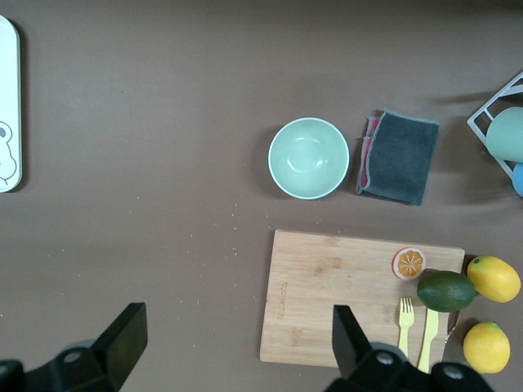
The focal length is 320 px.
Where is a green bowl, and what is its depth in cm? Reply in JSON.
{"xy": [309, 149], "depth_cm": 50.1}
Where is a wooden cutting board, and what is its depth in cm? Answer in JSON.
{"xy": [320, 273], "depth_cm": 53.3}
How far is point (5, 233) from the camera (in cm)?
52.1
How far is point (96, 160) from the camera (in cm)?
50.9
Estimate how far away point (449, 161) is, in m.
0.53
